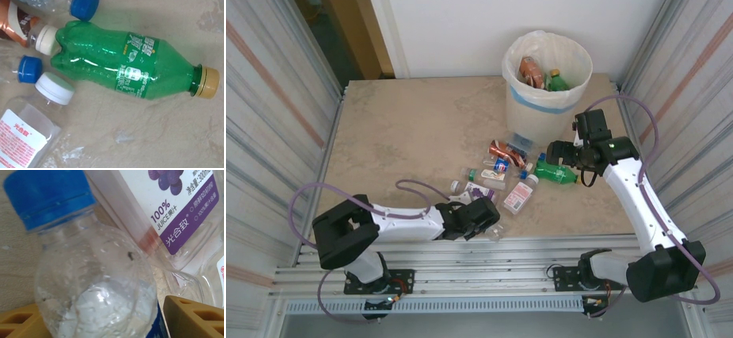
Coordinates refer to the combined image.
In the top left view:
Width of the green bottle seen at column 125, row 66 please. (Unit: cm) 6 cm
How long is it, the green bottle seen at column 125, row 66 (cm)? 13 cm
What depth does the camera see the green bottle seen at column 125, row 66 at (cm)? 22 cm
